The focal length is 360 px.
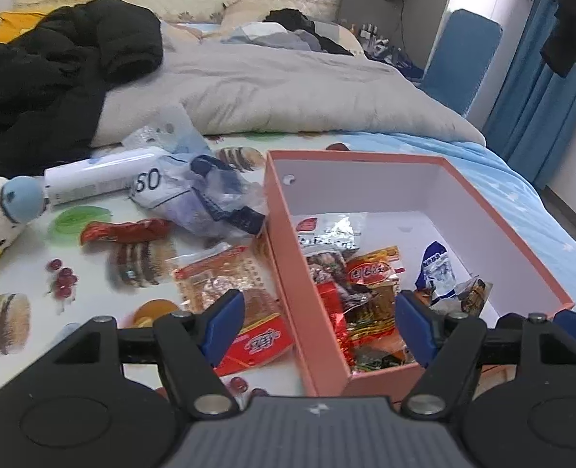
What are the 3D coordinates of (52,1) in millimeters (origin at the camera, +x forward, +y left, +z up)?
(1249, 1244, 1141)

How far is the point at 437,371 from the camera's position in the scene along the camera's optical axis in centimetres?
7.1

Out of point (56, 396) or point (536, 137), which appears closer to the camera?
point (56, 396)

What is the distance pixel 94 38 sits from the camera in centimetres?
66.6

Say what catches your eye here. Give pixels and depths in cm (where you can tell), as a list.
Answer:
- crumpled plastic bag (205, 194): 48.0 cm
- red sausage pack (125, 231): 46.2 cm
- white tube (98, 178): 51.2 cm
- black coat (32, 74): 51.1 cm
- grey duvet (273, 89): 80.9 cm
- pink cardboard box (504, 219)

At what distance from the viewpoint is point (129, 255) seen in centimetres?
46.5

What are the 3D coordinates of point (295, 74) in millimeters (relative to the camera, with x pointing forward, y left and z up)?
(918, -14, 434)

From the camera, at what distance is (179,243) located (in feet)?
1.636

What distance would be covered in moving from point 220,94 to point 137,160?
28.2 centimetres

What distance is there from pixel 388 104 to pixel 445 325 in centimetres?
87.1

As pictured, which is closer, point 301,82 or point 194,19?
point 301,82

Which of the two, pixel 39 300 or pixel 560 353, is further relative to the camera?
pixel 39 300

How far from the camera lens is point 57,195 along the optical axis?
0.482m

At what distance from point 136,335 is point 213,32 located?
151.9cm

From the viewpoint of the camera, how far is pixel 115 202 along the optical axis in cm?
53.7

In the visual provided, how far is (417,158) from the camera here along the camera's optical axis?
0.563 metres

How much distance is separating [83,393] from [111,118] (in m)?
0.689

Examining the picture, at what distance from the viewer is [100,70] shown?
25.31 inches
